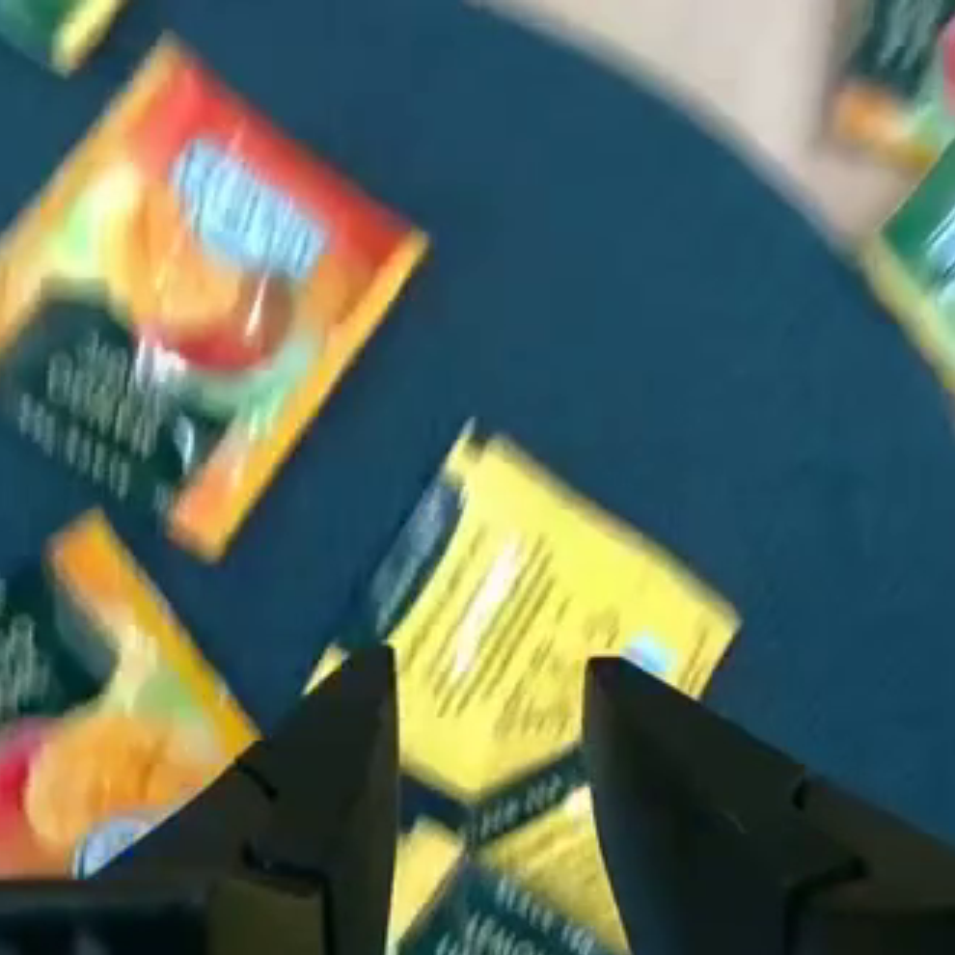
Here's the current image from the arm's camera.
Q: Does the yellow packet near 545,620 sit sideways between the orange-red packet near 175,290 and the image's left edge?
[a] no
[b] yes
A: a
Q: Which side of the yellow packet near 545,620, left or right as the camera sees it, would you poke so that it slides closer to the orange-red packet near 175,290?
[a] right
[b] left
A: a
Q: In a coordinate system for this image where y increases upward, would the yellow packet near 545,620 get a lower y value than the orange-red packet near 175,290?
[a] yes
[b] no
A: a
